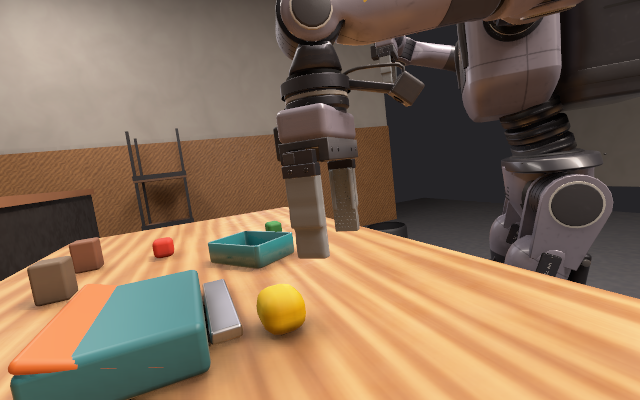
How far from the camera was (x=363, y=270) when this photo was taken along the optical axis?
51.4cm

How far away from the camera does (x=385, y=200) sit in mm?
4542

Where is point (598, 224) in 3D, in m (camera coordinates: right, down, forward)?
(0.575, 0.051, 0.652)

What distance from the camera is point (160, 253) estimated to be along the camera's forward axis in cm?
75.3

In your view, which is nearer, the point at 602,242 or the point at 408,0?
the point at 408,0

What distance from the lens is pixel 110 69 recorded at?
125.73 inches

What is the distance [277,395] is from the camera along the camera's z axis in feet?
0.83

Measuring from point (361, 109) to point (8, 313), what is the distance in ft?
13.86

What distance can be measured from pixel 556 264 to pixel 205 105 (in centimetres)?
360.3

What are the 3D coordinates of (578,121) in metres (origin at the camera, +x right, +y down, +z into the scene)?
(4.497, -1.366, 5.498)

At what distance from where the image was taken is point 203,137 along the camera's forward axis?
3.57 m

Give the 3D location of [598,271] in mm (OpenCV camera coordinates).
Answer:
(1849, 475, 2098)

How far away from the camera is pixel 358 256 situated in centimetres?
59.1

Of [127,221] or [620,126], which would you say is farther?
[620,126]

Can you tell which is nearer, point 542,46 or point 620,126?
point 542,46

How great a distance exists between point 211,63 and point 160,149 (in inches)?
44.22

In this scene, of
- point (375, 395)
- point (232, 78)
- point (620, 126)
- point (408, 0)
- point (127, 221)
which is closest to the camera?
point (375, 395)

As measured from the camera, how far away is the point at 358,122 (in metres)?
4.33

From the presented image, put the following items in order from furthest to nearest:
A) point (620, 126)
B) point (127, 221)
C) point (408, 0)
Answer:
point (620, 126), point (127, 221), point (408, 0)

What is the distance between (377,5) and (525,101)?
0.61m

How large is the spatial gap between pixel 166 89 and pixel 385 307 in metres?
3.72

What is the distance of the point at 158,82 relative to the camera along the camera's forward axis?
11.044 feet

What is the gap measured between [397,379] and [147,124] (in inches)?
147.50
